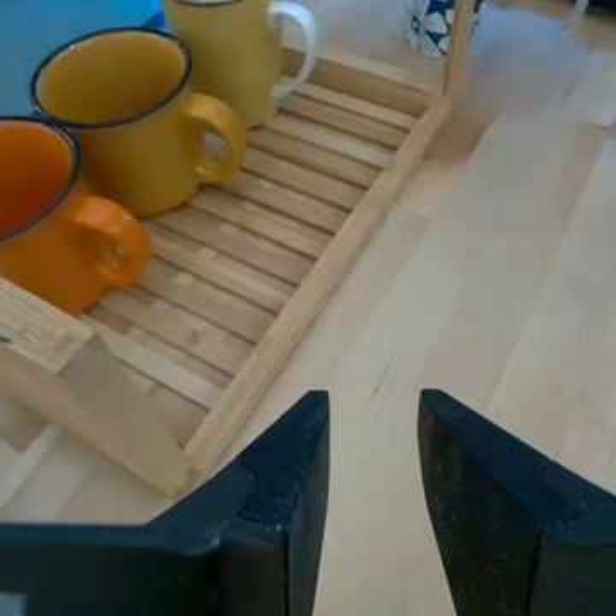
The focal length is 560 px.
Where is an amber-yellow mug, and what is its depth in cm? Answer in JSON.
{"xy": [112, 93], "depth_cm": 41.0}
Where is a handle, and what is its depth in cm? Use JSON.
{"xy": [209, 112], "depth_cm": 37.5}
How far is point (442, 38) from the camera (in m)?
0.530
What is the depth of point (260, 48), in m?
0.430
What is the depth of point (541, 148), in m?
0.468
